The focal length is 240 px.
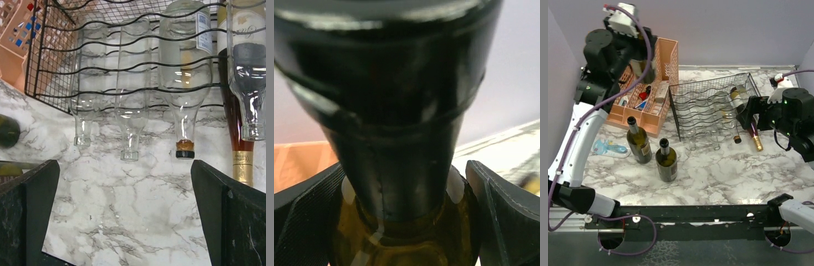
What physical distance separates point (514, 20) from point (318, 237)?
577 millimetres

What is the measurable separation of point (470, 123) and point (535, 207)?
648mm

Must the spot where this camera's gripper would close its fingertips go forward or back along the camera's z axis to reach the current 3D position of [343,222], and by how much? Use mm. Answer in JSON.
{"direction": "back", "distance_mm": 52}

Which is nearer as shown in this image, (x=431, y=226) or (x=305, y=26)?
(x=305, y=26)

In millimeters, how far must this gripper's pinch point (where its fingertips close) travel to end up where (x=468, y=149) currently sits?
664

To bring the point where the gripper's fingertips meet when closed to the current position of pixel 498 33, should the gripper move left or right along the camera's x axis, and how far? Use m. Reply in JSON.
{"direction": "right", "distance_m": 0.203}

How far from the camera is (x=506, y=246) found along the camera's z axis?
8.2 centimetres

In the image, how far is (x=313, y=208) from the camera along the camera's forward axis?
97mm

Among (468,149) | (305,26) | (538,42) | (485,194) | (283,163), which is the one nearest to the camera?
(305,26)

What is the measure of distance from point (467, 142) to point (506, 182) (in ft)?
2.213

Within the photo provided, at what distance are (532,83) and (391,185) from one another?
725mm

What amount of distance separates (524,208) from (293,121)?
52.2cm

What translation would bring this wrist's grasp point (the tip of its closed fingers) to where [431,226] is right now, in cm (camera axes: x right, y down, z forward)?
(0.9, 1.5, -5.9)

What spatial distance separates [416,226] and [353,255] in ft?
0.089

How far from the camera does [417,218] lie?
84 millimetres

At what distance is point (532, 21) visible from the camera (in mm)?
533

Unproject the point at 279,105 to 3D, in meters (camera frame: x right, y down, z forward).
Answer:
(-0.250, -0.054, 0.480)

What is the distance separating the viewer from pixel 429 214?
86 millimetres

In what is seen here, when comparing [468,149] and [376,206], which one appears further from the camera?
[468,149]

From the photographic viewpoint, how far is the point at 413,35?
0.139ft

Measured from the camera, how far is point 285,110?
49.2 cm

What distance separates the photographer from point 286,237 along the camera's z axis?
0.252 feet

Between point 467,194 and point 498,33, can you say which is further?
point 498,33

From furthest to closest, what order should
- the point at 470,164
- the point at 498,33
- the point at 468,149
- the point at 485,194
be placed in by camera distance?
the point at 468,149 > the point at 498,33 > the point at 470,164 > the point at 485,194

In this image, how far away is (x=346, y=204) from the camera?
0.335 feet

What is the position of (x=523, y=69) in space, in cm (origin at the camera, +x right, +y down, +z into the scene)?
(31.3, -17.0, 62.8)

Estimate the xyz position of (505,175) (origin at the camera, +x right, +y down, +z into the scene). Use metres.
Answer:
(0.291, 0.126, 0.692)
